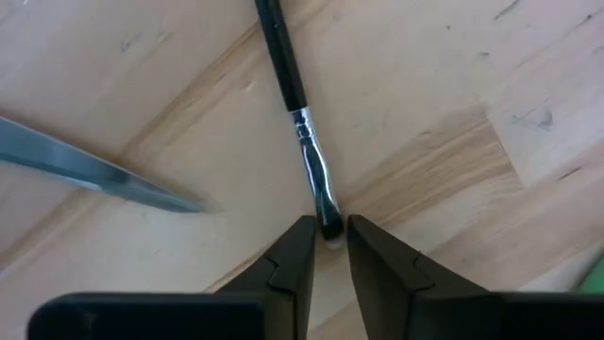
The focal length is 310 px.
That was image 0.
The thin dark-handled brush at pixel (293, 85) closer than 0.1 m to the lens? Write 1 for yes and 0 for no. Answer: 1
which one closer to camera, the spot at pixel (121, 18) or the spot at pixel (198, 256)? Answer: spot at pixel (121, 18)
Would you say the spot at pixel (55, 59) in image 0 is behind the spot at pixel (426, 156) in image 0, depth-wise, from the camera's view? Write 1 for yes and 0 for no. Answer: 0
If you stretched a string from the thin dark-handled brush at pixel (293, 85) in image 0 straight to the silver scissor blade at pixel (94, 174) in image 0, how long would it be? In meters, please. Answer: 0.064
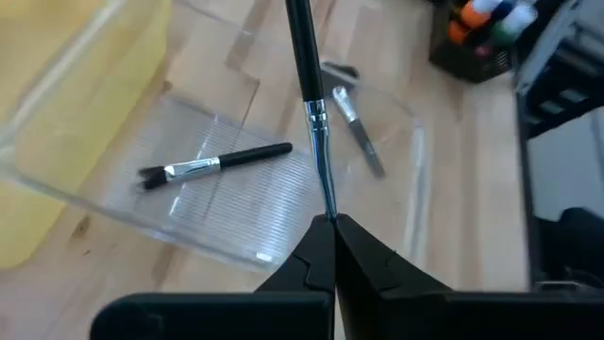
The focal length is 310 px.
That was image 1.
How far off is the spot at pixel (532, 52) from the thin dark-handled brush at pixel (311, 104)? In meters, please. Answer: 0.550
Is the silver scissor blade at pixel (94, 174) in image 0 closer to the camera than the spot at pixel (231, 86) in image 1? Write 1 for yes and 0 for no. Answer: 1
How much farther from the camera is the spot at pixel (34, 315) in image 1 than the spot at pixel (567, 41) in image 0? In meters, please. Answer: 0.118
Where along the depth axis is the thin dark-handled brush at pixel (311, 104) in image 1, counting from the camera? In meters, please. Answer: 0.090
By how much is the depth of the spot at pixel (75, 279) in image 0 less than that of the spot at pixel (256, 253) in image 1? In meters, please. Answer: 0.162
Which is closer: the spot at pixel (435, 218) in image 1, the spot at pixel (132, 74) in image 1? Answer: spot at pixel (132, 74) in image 1
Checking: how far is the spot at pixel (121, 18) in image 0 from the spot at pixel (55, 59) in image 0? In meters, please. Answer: 0.022
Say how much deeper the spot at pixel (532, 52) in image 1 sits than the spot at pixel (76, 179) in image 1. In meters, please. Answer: 0.235
